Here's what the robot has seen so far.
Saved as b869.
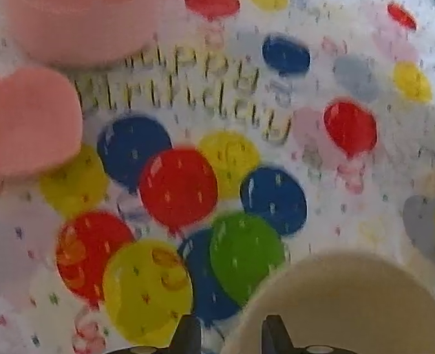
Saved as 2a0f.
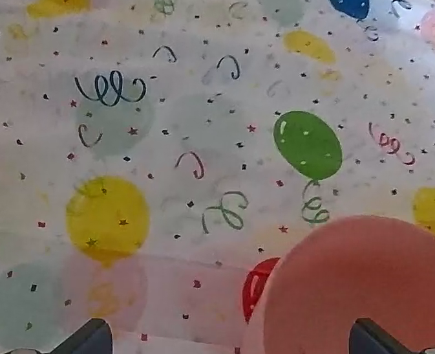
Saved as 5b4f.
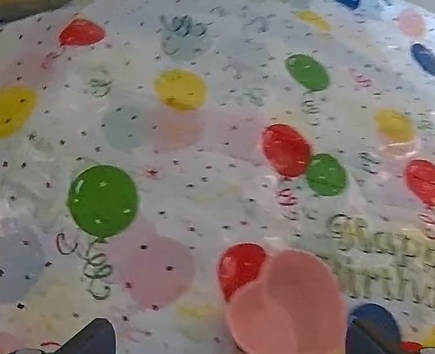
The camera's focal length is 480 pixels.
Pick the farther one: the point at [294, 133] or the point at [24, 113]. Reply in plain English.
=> The farther one is the point at [294, 133].
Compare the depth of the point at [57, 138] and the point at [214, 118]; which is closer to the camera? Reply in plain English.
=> It's the point at [57, 138].
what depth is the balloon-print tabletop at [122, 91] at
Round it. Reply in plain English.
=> Depth: 36 centimeters.
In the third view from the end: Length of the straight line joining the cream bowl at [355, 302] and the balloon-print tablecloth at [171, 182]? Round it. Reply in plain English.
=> The distance is about 13 centimeters.
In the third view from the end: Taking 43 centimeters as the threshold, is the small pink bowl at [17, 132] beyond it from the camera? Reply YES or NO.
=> NO
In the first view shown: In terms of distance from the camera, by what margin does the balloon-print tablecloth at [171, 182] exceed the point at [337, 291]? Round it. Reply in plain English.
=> Depth difference is 8 centimeters.
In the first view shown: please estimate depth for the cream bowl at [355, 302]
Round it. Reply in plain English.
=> Approximately 19 centimeters.
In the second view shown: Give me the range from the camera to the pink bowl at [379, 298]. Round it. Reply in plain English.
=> It's 21 centimeters away.
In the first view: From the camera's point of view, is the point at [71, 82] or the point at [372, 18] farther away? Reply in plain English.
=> The point at [372, 18] is deeper.
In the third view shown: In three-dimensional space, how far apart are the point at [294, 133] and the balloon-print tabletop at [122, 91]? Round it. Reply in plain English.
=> roughly 14 centimeters
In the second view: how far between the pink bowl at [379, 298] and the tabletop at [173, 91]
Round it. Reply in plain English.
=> 17 centimeters or so.
